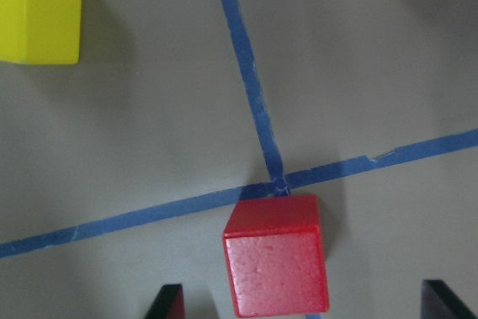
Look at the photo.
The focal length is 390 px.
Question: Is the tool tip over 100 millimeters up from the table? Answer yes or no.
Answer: No

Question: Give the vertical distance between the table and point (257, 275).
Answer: Approximately 48 millimeters

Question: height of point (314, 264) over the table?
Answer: Approximately 48 millimeters

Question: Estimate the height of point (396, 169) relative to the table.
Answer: Approximately 0 millimeters

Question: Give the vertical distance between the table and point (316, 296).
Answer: Approximately 48 millimeters

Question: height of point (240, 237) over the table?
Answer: Approximately 47 millimeters

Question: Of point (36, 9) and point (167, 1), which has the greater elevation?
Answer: Point (36, 9)

